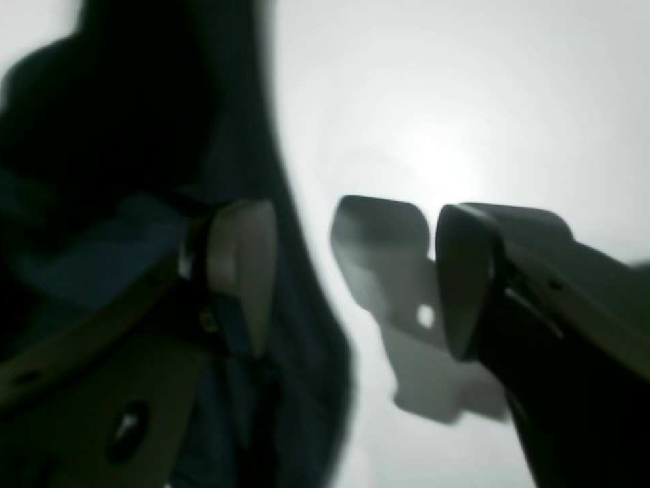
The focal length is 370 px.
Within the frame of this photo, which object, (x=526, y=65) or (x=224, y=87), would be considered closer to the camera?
(x=526, y=65)

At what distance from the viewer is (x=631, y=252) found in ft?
0.307

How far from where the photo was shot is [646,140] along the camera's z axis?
87mm

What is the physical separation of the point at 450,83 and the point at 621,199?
0.058 meters

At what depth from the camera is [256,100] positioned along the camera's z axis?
142mm

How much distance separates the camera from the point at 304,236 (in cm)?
15.4

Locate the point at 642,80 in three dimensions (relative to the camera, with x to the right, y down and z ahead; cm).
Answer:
(7.9, -4.1, 8.6)

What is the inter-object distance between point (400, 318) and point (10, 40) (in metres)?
0.322

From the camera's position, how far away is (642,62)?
0.281ft

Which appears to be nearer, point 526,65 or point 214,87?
point 526,65

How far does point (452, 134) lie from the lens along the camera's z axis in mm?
115

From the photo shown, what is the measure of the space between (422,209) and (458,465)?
0.099m

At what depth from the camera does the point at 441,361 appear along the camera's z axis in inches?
5.27

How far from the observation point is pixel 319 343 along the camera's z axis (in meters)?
0.150

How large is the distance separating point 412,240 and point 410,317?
0.098ft

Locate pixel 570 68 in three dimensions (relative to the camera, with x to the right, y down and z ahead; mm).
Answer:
(66, -47, 95)

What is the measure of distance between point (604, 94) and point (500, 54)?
0.030 meters

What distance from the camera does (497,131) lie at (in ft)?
0.352

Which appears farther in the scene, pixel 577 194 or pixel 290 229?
pixel 290 229

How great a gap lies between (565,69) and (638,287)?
6.2 centimetres

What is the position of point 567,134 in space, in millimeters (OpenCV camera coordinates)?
(67, -30, 97)
